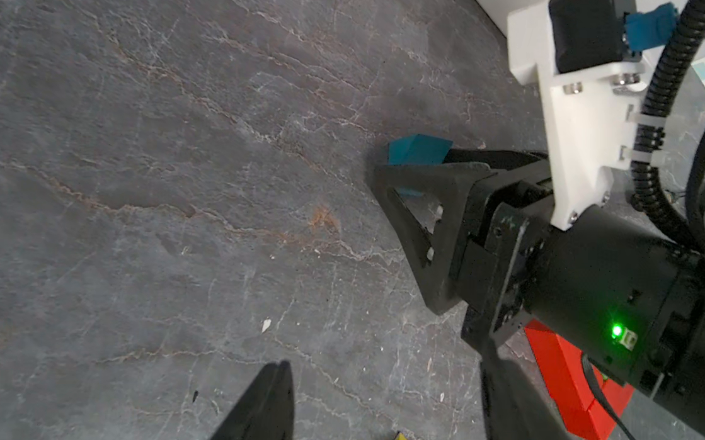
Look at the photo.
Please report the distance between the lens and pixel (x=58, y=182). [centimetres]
That's 18.4 centimetres.
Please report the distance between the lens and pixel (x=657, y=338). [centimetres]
That's 14.8 centimetres.
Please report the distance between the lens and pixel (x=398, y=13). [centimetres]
That's 27.1 centimetres.
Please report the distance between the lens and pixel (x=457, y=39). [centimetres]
That's 29.8 centimetres.
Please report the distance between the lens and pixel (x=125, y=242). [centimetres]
That's 19.6 centimetres.
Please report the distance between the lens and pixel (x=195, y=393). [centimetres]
That's 21.0 centimetres.
